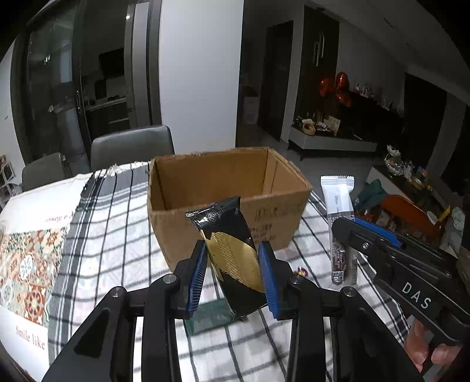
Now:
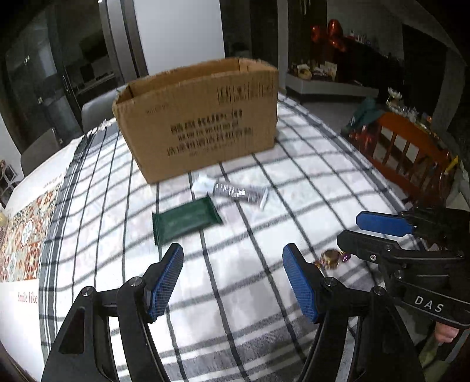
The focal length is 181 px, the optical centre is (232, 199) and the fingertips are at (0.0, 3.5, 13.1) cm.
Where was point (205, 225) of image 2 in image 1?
[230, 322]
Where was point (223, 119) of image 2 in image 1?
[255, 231]
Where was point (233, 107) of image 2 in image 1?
[265, 222]
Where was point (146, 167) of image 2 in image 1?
[172, 259]
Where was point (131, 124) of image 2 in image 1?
[168, 231]
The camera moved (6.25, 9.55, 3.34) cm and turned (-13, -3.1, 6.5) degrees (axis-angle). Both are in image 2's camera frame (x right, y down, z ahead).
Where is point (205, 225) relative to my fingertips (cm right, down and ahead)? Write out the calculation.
Same point in image 1: (230, 322)
Lens distortion: significant, but it mostly cancels in the depth
Without the rotation = (230, 322) rotated by (13, 3.1, -6.5) degrees = (250, 268)
Disparity in x = 250 − 205 = 45 px
Pixels from centre = 250 − 232 = 18 px
Depth = (focal length × move right − pixels from centre × move ahead) / disparity = (181 × 6.25 − 18 × 3.34) / 45 = (1131.25 − 60.12) / 45 = 1071.13 / 45 = 23.8 cm
Right of the camera = (x − centre x) × depth / focal length = (205 − 232) × 23.8 / 181 = -3.6 cm
Down from the camera = (y − centre y) × depth / focal length = (225 − 199) × 23.8 / 181 = 3.4 cm
From the fingertips = (right, down, depth) − fingertips = (-3.6, 3.4, 23.8) − (0.0, 3.5, 13.1) = (-3.6, -0.1, 10.7) cm
Between the fingers? no
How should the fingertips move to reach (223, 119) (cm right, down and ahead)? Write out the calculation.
Same point in image 1: (255, 231)
Lens distortion: too large to triangulate
Depth by eye ≈ 23.9 cm
Right of the camera ≈ -1.3 cm
Down from the camera ≈ -11.4 cm
From the fingertips = (right, down, depth) − fingertips = (-1.3, -11.4, 23.9) − (0.0, 3.5, 13.1) = (-1.3, -14.9, 10.8) cm
Between the fingers? no
